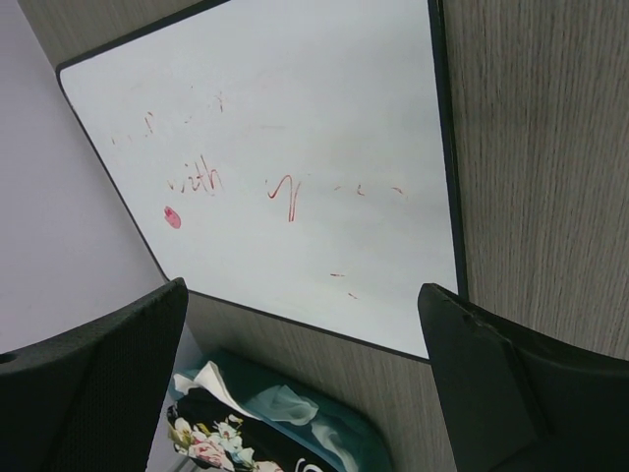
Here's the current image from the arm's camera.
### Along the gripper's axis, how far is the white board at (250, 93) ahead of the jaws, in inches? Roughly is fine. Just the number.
7

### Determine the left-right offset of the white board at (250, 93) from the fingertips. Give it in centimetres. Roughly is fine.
left: 4

